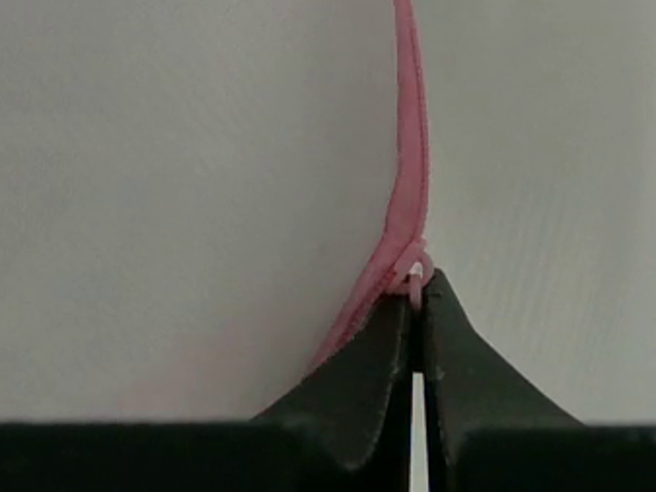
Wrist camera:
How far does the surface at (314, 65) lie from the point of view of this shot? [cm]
Around 22.4 cm.
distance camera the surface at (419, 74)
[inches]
9.1 in from the camera.
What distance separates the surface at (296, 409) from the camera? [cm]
The camera is 8.5 cm from the surface at (296, 409).
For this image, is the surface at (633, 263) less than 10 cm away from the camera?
no
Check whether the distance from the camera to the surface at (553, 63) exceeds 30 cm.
no
